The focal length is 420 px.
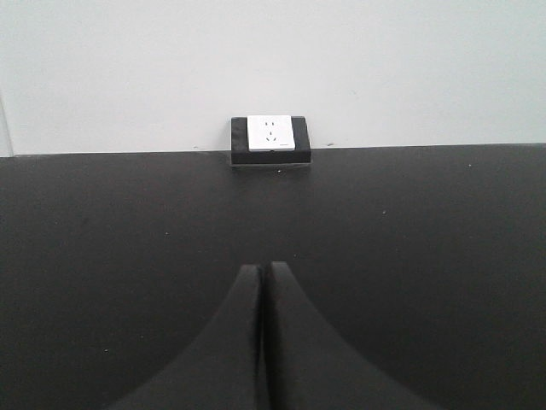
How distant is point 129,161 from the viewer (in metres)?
0.786

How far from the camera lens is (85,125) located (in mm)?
812

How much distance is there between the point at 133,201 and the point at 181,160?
187 mm

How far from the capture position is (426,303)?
406 millimetres

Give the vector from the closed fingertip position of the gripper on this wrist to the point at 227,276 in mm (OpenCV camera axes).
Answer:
(-38, 66, 327)

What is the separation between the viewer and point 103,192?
655mm

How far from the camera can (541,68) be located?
84.2cm

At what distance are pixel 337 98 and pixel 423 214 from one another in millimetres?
335

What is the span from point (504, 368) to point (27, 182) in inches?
27.41

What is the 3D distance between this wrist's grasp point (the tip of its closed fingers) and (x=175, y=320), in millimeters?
291

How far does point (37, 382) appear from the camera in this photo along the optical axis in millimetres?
321

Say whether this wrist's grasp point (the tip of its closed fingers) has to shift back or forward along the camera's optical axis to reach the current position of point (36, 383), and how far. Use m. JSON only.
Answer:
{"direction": "forward", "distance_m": 0.198}

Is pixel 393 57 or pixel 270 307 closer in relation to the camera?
pixel 270 307

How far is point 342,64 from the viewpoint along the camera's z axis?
804 millimetres

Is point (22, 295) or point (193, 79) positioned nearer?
point (22, 295)

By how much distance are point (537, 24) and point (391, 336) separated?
0.745 metres

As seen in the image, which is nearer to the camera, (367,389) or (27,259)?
(367,389)

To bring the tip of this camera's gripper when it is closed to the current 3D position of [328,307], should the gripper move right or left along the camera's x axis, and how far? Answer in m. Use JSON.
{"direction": "right", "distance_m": 0.061}

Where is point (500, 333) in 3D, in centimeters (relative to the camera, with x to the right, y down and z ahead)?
(20.7, 12.8, 36.8)

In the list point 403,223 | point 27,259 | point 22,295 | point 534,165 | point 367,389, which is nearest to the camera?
point 367,389

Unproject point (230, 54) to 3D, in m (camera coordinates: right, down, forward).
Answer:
(-0.060, -0.245, 0.780)

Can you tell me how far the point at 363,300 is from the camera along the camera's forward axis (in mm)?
411

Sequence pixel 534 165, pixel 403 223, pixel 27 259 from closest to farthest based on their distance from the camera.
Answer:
pixel 27 259 → pixel 403 223 → pixel 534 165

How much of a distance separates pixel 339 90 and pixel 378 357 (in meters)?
0.584

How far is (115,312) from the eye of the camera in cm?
39.5

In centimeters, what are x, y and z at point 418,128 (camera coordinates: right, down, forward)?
(32.0, -11.9, 86.8)

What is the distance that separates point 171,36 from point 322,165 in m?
0.359
